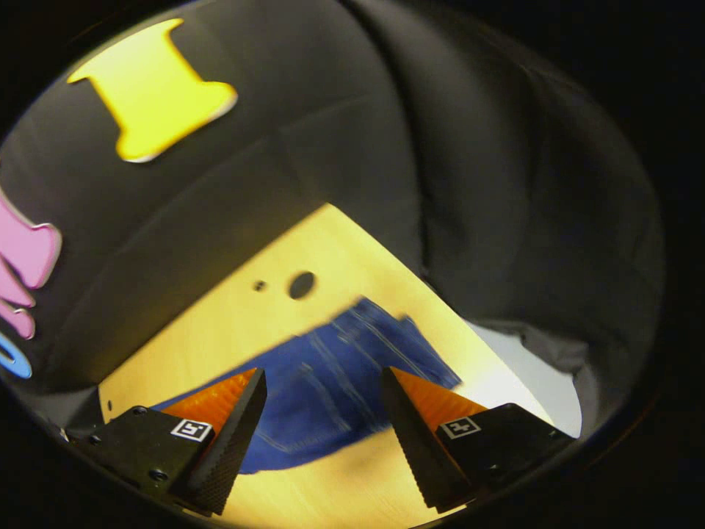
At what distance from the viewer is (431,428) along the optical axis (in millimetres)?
73

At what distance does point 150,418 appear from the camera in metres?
0.05

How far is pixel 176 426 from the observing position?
50mm

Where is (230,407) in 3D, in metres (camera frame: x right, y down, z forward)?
(-0.056, 0.080, 0.083)

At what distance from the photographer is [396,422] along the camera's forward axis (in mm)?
102

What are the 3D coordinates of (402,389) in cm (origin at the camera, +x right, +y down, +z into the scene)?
(3.1, 7.9, 11.4)

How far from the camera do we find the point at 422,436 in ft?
0.23

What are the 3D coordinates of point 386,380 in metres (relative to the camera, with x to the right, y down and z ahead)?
(0.025, 0.085, 0.136)

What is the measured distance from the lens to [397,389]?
117 mm

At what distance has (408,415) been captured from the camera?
0.298 ft

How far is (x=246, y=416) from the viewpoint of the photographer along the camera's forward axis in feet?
0.27

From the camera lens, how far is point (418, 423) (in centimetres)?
8.1
